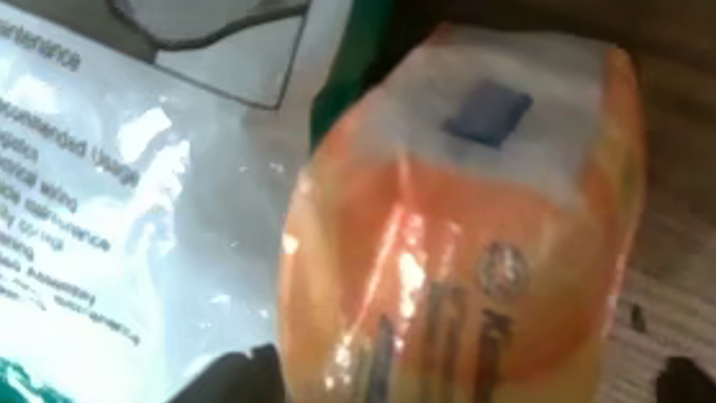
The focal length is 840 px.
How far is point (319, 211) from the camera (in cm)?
7.8
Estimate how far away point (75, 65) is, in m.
0.107
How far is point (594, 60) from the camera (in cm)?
9.3
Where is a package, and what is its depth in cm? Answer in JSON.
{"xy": [470, 186], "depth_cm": 7.3}
